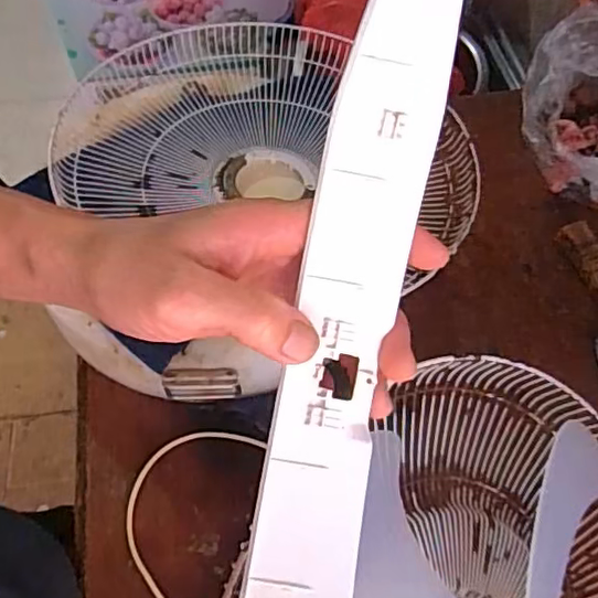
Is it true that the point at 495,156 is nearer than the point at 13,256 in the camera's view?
No

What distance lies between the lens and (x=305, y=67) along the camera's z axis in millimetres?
803

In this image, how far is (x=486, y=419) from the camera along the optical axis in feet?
1.641

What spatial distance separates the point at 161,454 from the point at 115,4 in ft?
3.380

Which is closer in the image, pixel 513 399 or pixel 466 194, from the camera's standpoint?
pixel 513 399

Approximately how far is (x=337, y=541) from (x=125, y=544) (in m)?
0.408

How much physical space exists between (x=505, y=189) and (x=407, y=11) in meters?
0.633

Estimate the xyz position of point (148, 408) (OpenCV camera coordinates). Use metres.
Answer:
(-0.158, 0.114, 0.685)

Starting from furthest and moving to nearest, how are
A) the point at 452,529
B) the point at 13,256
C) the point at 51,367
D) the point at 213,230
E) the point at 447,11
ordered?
the point at 51,367, the point at 452,529, the point at 13,256, the point at 213,230, the point at 447,11

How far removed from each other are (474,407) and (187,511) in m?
0.305

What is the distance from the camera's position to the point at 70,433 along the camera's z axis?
1.386 m

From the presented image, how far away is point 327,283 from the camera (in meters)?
0.280

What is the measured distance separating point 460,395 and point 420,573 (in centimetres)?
12.9

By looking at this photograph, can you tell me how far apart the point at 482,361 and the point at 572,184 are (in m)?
0.455

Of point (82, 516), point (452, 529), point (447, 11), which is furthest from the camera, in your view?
point (82, 516)

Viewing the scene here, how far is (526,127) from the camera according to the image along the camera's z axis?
82.7cm

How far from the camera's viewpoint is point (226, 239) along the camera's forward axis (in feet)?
0.880

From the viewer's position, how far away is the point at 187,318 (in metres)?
0.254

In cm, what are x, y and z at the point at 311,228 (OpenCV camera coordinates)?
(0.6, -3.0, 27.4)

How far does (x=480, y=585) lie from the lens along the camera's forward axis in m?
0.470

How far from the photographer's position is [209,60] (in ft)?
2.610

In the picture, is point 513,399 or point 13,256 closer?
point 13,256

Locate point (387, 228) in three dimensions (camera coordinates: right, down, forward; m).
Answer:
(0.039, -0.031, 0.275)
